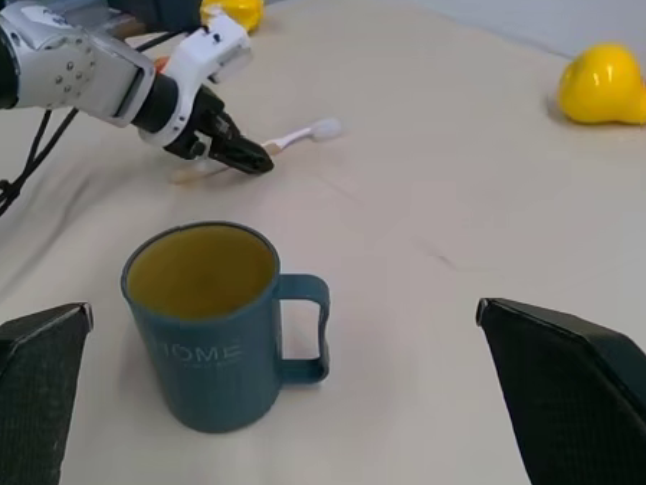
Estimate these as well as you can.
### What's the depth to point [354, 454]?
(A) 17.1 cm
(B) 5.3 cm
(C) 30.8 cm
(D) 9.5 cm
C

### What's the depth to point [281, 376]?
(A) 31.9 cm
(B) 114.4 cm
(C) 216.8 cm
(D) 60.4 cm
A

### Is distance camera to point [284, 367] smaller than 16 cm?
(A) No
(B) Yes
A

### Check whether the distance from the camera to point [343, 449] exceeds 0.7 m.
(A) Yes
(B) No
B

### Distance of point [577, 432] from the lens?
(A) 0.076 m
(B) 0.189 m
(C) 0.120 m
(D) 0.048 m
A

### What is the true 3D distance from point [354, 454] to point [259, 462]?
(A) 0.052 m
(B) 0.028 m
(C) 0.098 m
A

